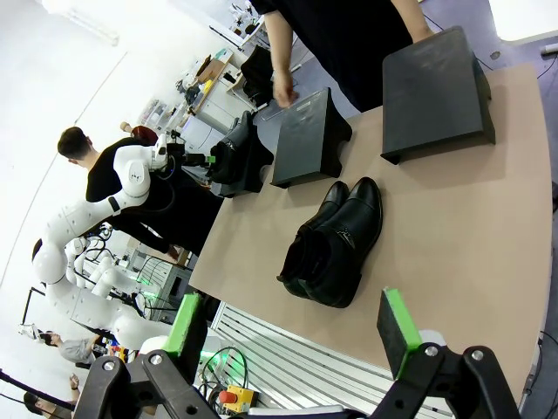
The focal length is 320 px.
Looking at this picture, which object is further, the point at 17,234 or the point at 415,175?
the point at 17,234

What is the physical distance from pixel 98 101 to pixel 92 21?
1384 millimetres

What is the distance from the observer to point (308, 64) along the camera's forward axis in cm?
375.7

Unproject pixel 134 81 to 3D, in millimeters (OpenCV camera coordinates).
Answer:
(-2347, -2169, 4429)

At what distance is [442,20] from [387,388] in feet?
8.79

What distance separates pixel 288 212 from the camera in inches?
34.87

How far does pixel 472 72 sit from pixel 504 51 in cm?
160.7

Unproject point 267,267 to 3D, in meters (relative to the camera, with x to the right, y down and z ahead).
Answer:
(-0.034, 0.138, 0.840)

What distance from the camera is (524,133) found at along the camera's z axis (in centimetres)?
40.3

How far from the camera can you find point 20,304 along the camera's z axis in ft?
11.77

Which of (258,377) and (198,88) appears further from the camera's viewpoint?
(198,88)

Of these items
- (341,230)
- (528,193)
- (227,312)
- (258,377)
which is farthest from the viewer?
(227,312)

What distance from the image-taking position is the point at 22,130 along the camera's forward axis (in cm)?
370.3

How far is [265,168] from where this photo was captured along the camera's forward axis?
3.773 ft

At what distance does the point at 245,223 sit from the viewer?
1073 mm

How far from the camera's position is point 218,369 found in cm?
100.3

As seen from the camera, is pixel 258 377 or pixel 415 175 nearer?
pixel 415 175

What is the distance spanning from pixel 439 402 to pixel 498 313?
209mm

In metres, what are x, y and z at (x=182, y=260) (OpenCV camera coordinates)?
(-0.698, 0.321, 2.187)

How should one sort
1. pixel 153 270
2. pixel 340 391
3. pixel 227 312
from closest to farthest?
pixel 340 391 → pixel 227 312 → pixel 153 270

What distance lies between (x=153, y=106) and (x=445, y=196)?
490.1 cm

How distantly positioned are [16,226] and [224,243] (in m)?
4.68

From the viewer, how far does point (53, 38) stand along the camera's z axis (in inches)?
143.76
